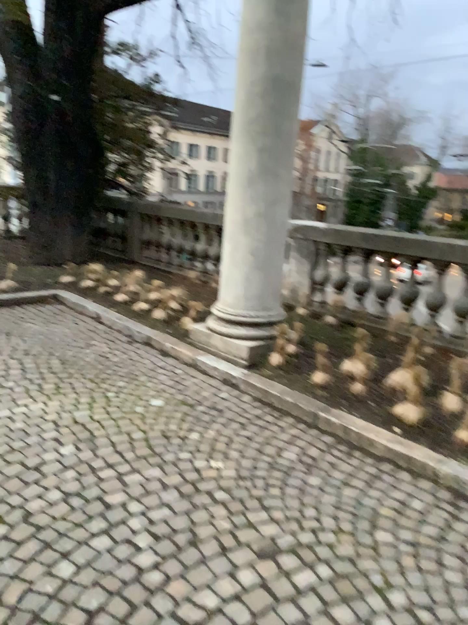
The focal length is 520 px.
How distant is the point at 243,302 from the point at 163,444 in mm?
1575

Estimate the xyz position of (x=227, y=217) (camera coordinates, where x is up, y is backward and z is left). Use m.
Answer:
(0.71, -4.13, 0.05)

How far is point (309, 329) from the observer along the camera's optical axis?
4.57 metres

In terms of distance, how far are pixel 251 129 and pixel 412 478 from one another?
264 centimetres

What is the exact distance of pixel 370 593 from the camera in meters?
1.95

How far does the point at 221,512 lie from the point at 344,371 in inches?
64.1

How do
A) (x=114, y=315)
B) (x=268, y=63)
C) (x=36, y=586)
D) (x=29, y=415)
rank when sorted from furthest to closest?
(x=114, y=315)
(x=268, y=63)
(x=29, y=415)
(x=36, y=586)

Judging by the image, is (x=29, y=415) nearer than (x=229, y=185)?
Yes

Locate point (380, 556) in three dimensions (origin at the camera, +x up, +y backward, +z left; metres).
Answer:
(-1.06, -2.19, -0.63)

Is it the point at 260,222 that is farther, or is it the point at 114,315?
the point at 114,315

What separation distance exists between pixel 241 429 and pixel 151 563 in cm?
127

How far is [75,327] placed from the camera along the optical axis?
4.69 m

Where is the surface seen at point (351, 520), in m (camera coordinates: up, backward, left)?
(-1.01, -2.44, -0.56)

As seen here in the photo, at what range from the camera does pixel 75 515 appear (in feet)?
7.49

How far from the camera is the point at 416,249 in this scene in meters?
4.63

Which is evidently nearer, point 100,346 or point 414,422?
point 414,422

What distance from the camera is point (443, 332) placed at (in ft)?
14.8

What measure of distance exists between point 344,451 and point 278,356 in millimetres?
1078

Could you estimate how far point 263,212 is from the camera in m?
3.96

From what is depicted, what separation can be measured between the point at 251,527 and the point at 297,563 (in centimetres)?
28

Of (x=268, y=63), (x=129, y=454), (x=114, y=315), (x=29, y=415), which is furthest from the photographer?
(x=114, y=315)

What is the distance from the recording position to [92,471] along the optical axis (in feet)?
8.52

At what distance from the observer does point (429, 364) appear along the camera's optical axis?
4.22m
